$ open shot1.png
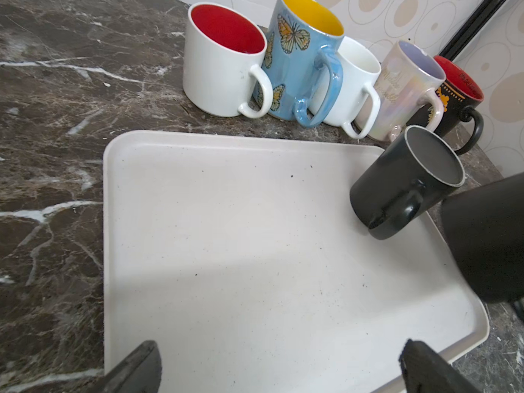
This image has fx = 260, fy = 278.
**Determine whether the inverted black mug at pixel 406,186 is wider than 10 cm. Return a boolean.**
false

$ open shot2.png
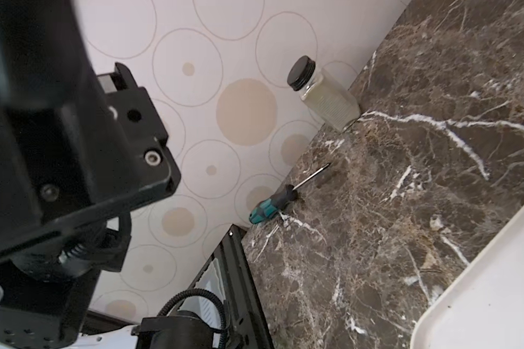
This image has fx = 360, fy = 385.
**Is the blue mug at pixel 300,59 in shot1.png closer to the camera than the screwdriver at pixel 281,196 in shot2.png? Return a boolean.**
true

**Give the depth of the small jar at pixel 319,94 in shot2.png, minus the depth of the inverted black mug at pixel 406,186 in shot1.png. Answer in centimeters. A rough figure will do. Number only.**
21

